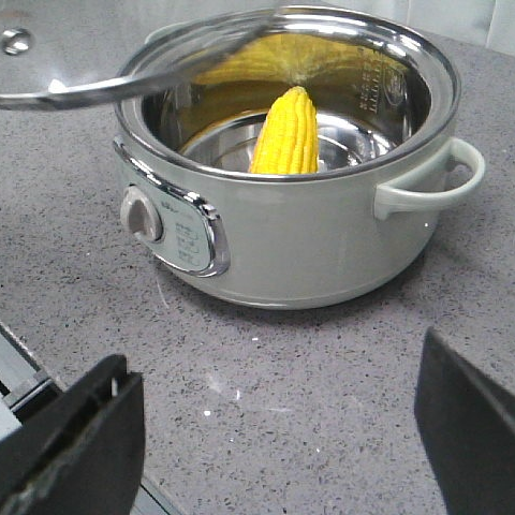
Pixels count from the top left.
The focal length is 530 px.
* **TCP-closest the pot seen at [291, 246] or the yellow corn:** The pot.
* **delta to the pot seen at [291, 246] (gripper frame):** 1.1 cm right; 4.4 cm down; 20.6 cm forward.
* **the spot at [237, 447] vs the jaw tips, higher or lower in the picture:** Lower.
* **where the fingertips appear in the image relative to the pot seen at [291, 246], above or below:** Below.
